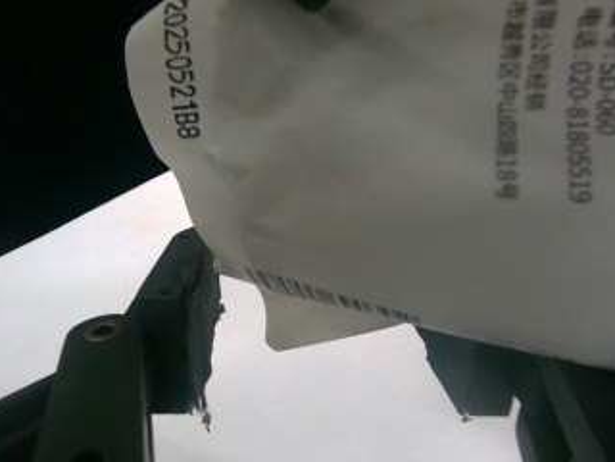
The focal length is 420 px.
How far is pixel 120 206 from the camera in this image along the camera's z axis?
1.353ft

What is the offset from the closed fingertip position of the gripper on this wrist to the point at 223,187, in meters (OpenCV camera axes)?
(-0.015, -0.014, -0.042)

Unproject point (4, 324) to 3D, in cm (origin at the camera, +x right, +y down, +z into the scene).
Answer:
(-20.1, 6.2, 26.2)

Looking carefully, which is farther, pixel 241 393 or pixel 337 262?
pixel 241 393

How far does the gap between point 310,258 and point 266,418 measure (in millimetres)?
148

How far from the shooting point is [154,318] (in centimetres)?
7.2

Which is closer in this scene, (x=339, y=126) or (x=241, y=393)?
(x=339, y=126)

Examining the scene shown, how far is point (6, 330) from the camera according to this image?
0.256 meters

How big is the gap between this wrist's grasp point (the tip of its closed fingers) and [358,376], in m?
0.119

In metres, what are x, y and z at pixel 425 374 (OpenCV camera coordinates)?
(0.057, 0.070, 0.208)

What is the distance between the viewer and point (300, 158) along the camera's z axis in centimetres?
6.5

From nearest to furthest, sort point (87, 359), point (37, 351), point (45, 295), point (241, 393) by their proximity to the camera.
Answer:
point (87, 359) → point (241, 393) → point (37, 351) → point (45, 295)

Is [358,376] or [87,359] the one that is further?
[358,376]

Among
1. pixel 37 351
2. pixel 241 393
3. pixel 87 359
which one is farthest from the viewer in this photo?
pixel 37 351

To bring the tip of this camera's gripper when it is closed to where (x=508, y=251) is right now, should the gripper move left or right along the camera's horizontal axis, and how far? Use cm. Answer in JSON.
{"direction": "right", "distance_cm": 2.7}

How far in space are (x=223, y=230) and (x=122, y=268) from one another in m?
0.269

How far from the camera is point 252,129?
6.6cm

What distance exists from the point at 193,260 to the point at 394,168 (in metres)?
0.046

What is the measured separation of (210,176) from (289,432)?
150 millimetres

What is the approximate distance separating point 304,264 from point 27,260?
1.156 ft

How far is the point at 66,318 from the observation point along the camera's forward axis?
262mm

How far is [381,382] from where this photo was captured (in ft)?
0.674

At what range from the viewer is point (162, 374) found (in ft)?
0.245

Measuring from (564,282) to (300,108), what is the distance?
4.4 centimetres

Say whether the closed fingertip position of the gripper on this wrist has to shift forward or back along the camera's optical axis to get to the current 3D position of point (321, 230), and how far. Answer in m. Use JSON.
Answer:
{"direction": "back", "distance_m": 0.046}

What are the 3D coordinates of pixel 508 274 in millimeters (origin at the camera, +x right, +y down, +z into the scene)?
(28, 6, 61)

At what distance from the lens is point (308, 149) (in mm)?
64
